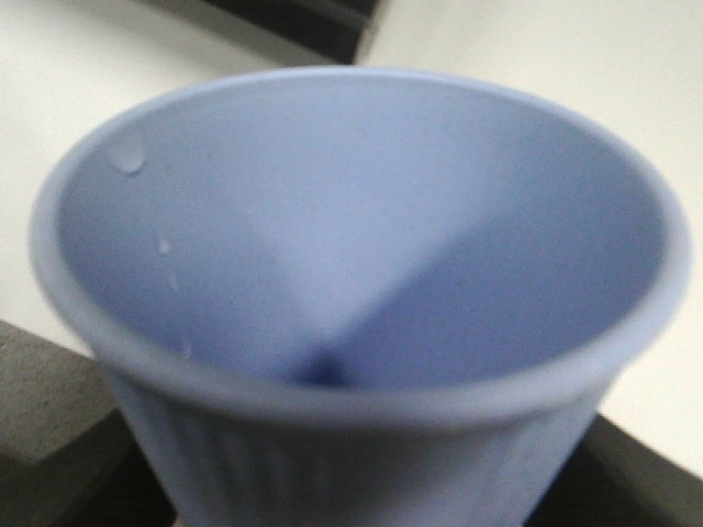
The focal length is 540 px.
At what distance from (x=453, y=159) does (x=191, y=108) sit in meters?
0.055

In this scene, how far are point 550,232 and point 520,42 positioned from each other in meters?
0.258

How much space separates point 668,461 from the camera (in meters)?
0.075

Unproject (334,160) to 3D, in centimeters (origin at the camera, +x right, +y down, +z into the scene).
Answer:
(-0.5, -2.0, 12.0)

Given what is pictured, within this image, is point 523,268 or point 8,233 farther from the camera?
point 8,233

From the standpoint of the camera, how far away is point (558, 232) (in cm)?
10.1

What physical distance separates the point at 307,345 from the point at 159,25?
0.294 metres

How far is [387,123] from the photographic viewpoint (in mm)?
117

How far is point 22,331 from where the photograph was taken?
449 mm

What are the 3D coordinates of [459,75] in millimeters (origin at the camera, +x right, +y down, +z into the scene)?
(64, -109, 332)

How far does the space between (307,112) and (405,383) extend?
7.5cm

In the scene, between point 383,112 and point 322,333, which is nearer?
point 383,112

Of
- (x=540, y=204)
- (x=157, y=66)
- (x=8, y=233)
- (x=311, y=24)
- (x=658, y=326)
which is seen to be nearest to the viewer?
(x=658, y=326)

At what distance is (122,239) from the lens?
3.57 inches

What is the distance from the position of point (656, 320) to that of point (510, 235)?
4.9 centimetres

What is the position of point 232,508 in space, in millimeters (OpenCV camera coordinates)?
(-16, 32, 68)

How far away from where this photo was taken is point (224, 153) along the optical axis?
0.353 ft

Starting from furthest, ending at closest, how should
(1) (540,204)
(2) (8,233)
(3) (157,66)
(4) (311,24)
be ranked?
(2) (8,233) > (3) (157,66) > (4) (311,24) > (1) (540,204)

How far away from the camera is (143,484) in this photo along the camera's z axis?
8.4 centimetres

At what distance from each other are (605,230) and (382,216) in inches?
2.00

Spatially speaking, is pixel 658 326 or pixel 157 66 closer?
pixel 658 326

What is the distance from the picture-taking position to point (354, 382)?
147mm

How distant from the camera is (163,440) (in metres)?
0.065
